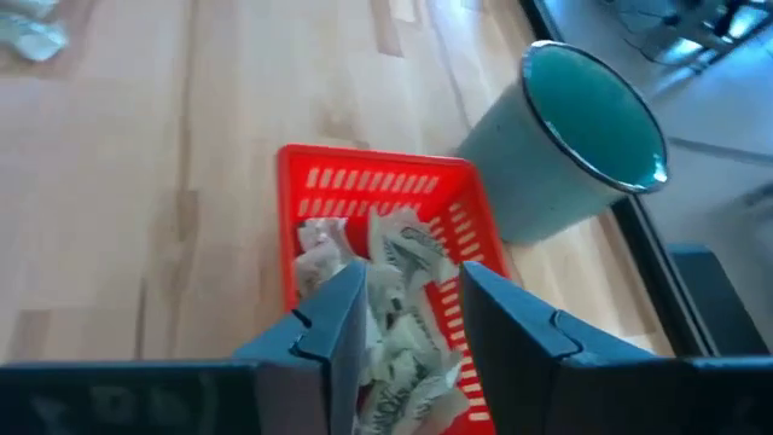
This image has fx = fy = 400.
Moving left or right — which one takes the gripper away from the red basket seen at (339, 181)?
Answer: right
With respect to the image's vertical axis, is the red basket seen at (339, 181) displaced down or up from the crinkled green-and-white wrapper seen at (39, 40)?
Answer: down
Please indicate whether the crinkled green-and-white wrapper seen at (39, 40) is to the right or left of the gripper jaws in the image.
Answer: left
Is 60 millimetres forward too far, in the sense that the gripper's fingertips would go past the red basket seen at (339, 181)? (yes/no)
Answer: No.
